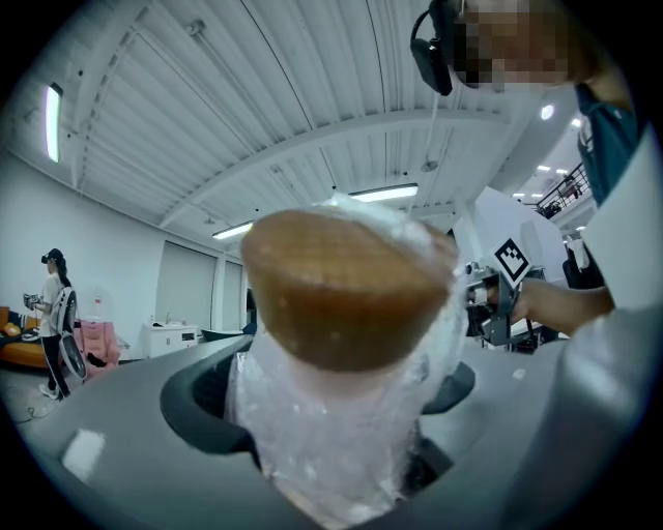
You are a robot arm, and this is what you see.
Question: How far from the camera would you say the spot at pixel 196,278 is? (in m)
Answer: 3.26

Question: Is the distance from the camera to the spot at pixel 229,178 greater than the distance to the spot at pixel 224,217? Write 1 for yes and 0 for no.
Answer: 0

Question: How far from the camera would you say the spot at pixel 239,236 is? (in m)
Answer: 3.56

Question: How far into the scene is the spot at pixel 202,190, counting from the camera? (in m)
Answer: 1.73

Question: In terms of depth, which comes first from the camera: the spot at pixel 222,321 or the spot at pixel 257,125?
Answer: spot at pixel 257,125

